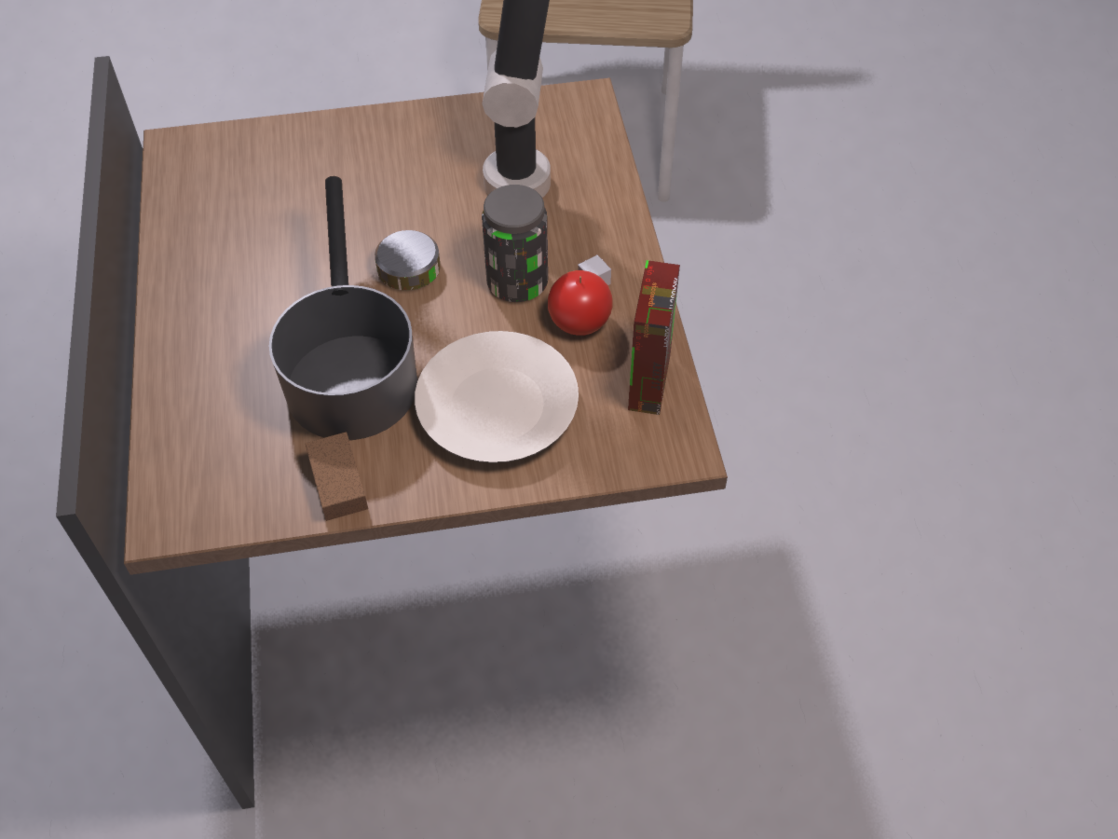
Range to the box near x=336, y=476? No need to be exact.
5 feet.
Who is nearer to the camera, the pot near x=344, y=349 or the surface at x=170, y=113?
the pot near x=344, y=349
Depth reading at the jar near x=515, y=242? No need to be exact.
It's roughly 5 feet from the lens.
Quick one: depth of the surface at x=1057, y=123? No need to be exact.
10 feet from the camera.
What's the camera depth reading for the surface at x=377, y=433? No need to be exact.
That's 5 feet.
How distant is the surface at x=443, y=184 from the pot near x=344, y=349? No need to be exact.
The distance is about 1 foot.
Which one is farther, camera-wise: the surface at x=443, y=184 or the surface at x=349, y=474?
The surface at x=443, y=184.
